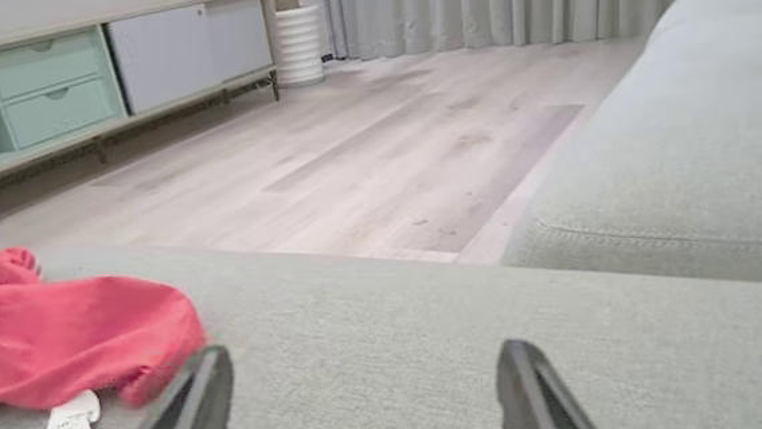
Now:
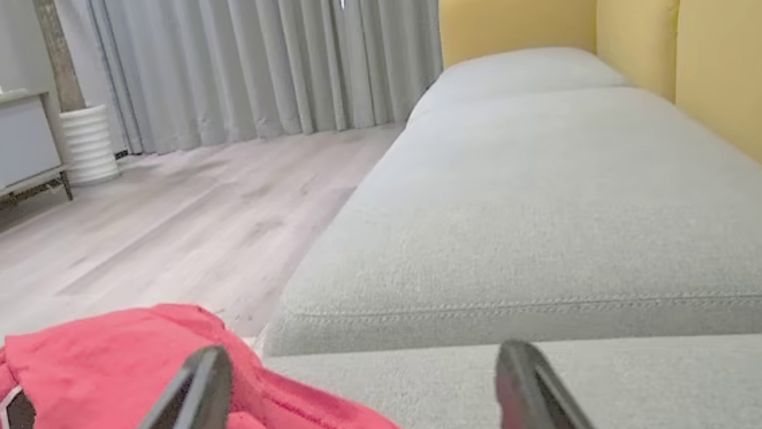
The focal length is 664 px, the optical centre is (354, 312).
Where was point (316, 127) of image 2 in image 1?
[529, 38]
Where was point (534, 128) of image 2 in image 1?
out of view
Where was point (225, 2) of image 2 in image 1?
out of view
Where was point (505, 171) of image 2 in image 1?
out of view
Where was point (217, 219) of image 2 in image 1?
[420, 130]
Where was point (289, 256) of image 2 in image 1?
[496, 173]
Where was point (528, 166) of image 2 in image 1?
out of view
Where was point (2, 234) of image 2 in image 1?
[214, 128]
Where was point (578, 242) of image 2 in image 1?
out of view
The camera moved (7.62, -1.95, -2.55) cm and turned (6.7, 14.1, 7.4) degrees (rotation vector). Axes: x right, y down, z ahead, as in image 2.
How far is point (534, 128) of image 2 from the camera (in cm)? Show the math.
In image 1: out of view, so can't triangulate
Depth ≈ 106.6 cm
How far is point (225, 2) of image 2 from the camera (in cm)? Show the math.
In image 1: out of view, so can't triangulate
Depth ≈ 354.7 cm
